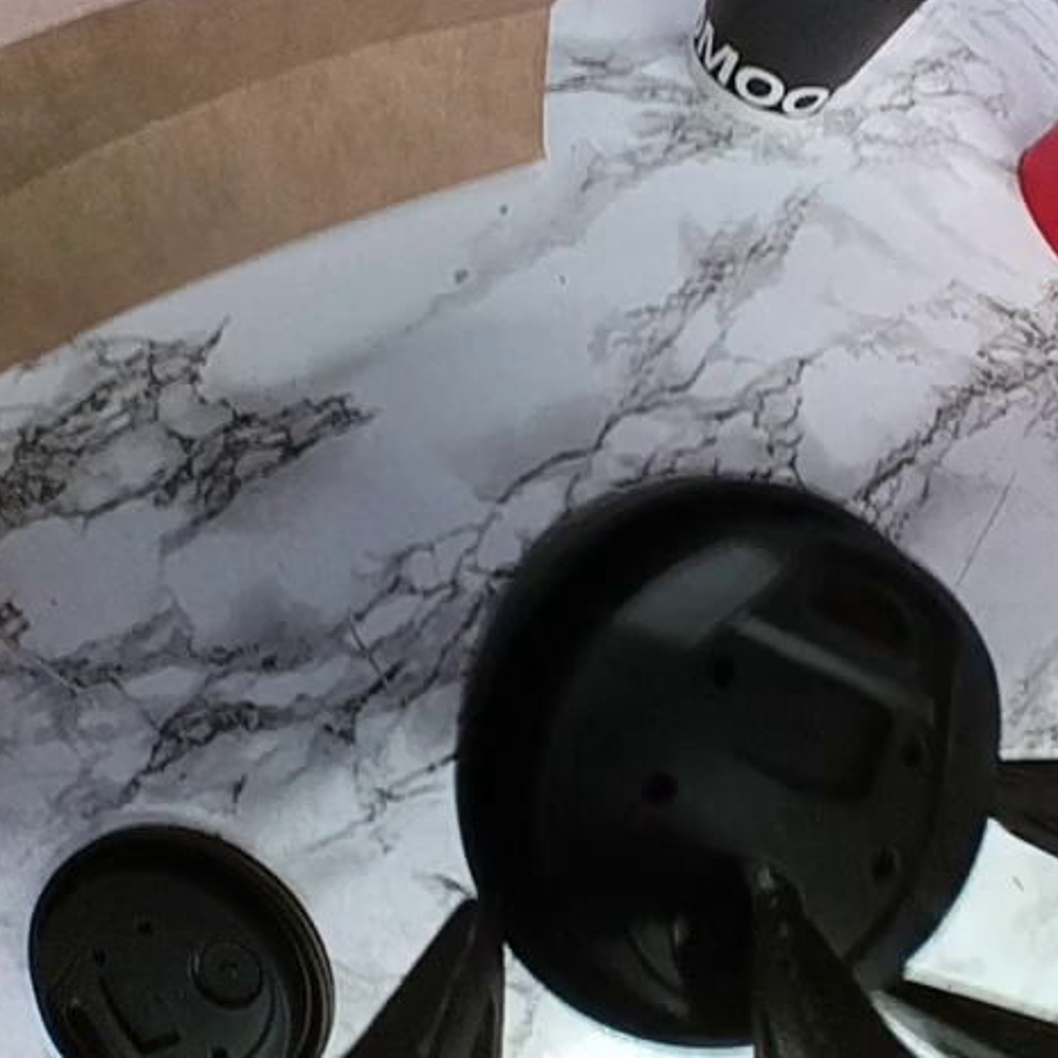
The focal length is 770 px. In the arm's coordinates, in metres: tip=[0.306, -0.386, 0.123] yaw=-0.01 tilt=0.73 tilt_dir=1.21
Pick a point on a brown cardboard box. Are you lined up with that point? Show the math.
Brown cardboard box: pixel (176, 171)
Where the gripper would land if it went straight down: (626, 926)
Gap right in the picture ≈ -0.105 m
Gap up in the picture ≈ 0.170 m
Picture right, in the arm's axes = (cos(yaw), sin(yaw)) = (cos(-0.01), sin(-0.01)) = (1.000, -0.010)
Picture up, in the arm's axes = (-sin(yaw), cos(yaw)) = (0.010, 1.000)
Move = gap right * picture right + gap up * picture up = -0.105 * (1.000, -0.010) + 0.170 * (0.010, 1.000) = (-0.103, 0.171) m
New position = tip + move = (0.306, -0.386) + (-0.103, 0.171) = (0.203, -0.215) m
Distance to move = sqrt((-0.103)^2 + 0.171^2) = 0.200 m
Lined up (within 0.02 m)? 0.200 >= 0.02, so no
